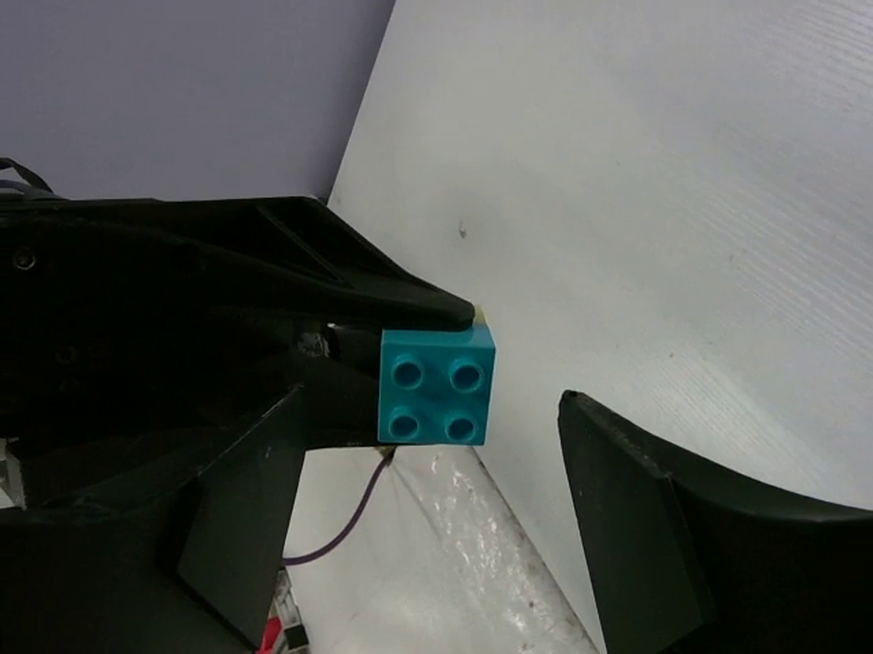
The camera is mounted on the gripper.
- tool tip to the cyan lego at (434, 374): 8 mm
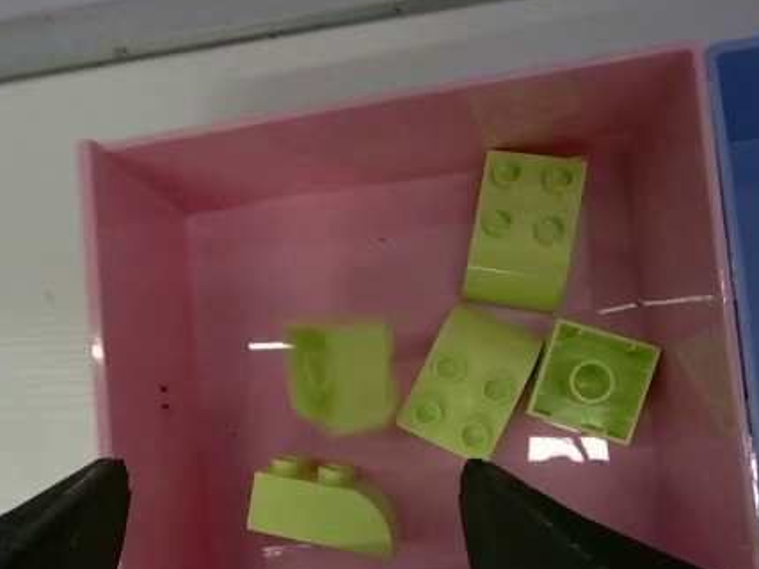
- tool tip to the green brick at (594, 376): 118 mm
